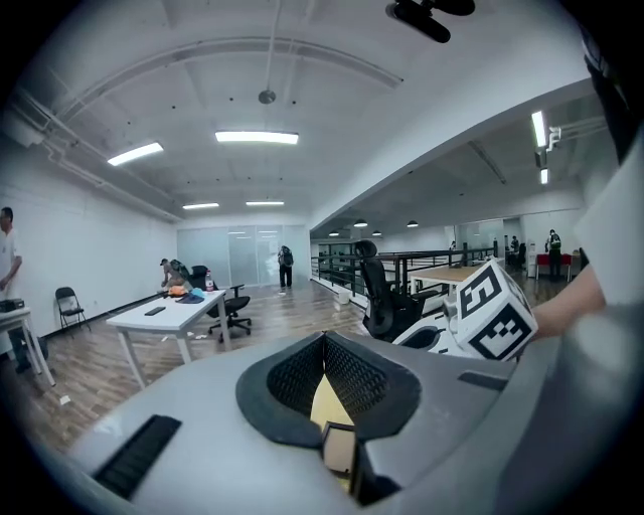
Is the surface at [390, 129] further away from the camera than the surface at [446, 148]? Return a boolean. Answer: true
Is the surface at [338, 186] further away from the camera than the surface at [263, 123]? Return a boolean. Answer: true
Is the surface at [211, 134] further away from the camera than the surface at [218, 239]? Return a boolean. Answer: false
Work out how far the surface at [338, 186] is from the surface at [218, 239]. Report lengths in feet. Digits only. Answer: 15.8
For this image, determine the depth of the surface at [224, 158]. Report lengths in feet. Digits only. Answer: 10.4
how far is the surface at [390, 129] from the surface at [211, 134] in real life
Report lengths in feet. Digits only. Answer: 11.3
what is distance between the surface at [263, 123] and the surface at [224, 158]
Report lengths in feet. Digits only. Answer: 5.4
